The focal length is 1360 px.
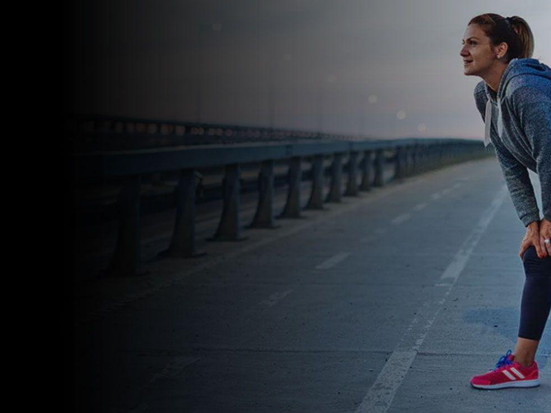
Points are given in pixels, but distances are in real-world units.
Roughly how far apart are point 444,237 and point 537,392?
8463 millimetres

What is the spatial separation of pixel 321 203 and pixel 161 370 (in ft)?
43.7

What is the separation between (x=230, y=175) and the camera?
557 inches

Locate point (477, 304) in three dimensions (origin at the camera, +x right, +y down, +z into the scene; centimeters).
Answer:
(126, 61, 857)

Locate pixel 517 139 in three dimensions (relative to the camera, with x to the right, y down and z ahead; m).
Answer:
(0.97, -0.27, 5.52)

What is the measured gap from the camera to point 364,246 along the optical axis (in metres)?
13.1

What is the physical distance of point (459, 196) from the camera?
2320 cm

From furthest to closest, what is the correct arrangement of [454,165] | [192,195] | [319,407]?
[454,165] > [192,195] > [319,407]

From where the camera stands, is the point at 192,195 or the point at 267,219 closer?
the point at 192,195

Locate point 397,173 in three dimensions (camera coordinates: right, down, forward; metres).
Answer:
(2.75, -0.73, 30.72)

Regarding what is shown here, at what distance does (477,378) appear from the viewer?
5828mm

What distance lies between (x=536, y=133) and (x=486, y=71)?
1.11 feet

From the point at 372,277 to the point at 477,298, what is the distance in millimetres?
1525

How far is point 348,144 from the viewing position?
23.4 m

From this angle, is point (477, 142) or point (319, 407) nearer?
point (319, 407)

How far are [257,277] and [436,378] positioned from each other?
14.5 ft

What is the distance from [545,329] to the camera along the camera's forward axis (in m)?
7.59

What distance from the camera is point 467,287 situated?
9.59 m

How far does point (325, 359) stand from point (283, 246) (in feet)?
21.7

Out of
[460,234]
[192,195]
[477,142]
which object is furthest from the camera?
[477,142]

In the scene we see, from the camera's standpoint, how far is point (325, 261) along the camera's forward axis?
458 inches

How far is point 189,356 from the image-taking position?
263 inches
